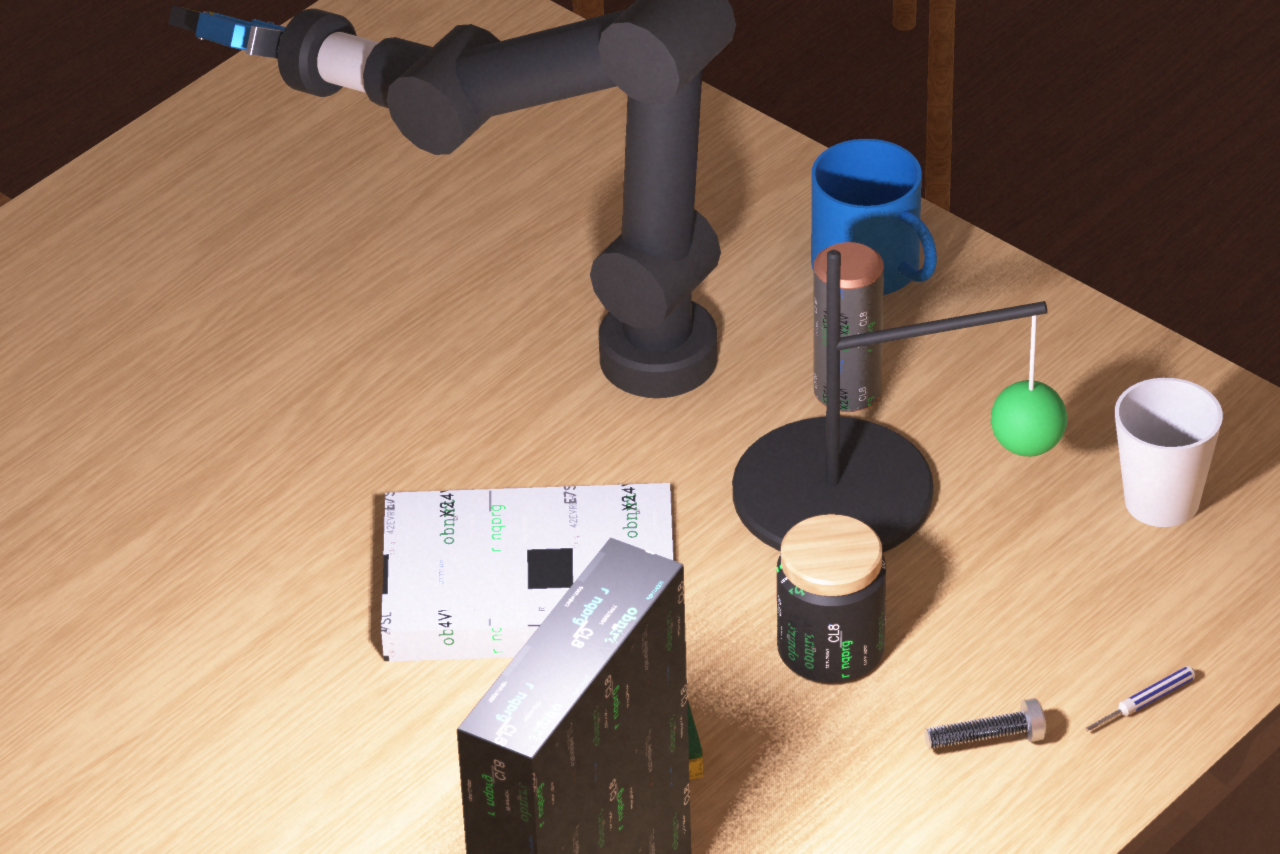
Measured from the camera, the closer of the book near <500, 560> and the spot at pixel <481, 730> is the spot at pixel <481, 730>.
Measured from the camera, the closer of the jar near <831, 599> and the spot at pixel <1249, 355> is the jar near <831, 599>.
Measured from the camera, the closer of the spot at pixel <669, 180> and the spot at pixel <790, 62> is the spot at pixel <669, 180>.
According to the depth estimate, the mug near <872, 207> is 3.44 m from the camera.
